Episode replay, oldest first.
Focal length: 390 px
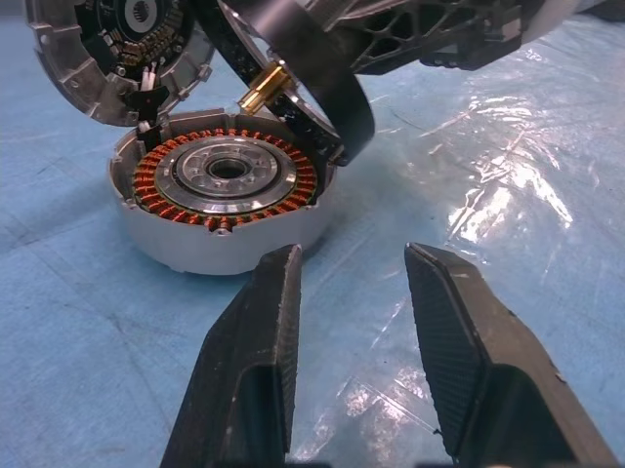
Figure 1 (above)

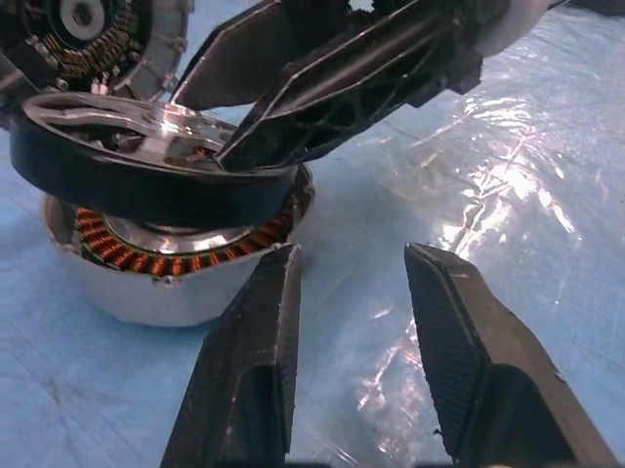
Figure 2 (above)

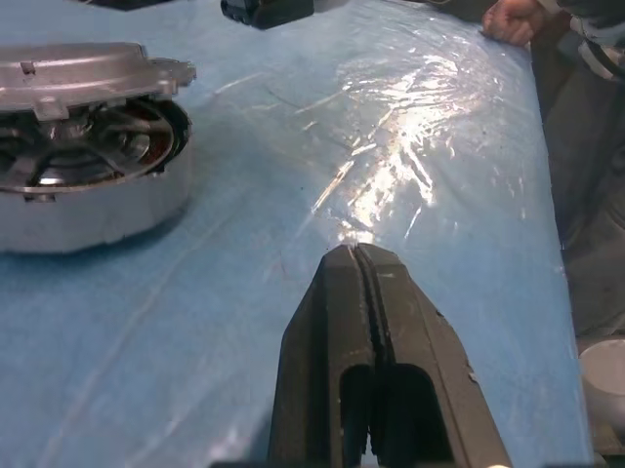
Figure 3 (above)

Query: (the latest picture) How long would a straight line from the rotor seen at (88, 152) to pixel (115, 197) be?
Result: Pixel (115, 197) lies at a distance from the rotor seen at (88, 152) of about 0.020 metres.
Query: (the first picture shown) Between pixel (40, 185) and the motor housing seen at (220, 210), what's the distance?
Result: A string stretched from pixel (40, 185) to the motor housing seen at (220, 210) would measure 0.107 metres.
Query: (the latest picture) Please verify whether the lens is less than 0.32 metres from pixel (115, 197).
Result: Yes.
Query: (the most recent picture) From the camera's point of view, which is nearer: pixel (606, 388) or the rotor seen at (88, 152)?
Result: Between pixel (606, 388) and the rotor seen at (88, 152), the one that comes first in depth is the rotor seen at (88, 152).
